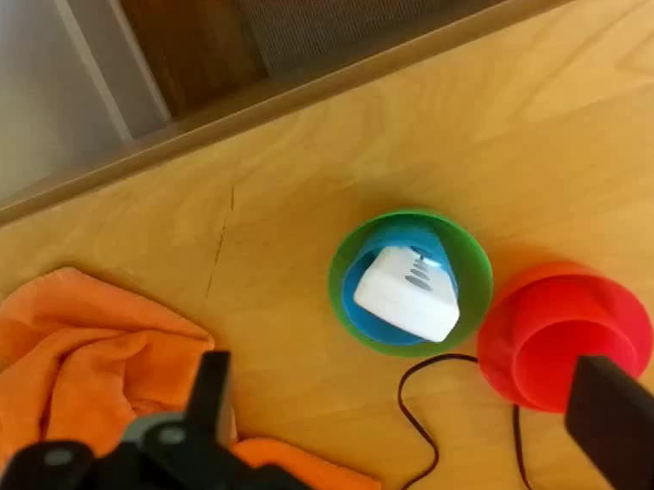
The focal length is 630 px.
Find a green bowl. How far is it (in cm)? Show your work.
Pixel: (474, 282)
Edge pixels: (327, 283), (492, 283)
Span in the image = 492 - 327 = 165 px
True span ≈ 11.6 cm
Depth = focal length × true span / span in the image = 630 × 11.6 / 165 = 44.3 cm
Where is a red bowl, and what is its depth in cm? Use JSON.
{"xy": [497, 351], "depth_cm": 44.9}
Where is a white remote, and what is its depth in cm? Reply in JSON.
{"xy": [409, 295], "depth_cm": 36.8}
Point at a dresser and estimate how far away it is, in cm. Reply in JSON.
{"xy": [583, 172], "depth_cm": 43.7}
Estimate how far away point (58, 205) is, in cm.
54.3
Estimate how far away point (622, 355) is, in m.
0.399
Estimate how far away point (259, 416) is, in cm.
61.1
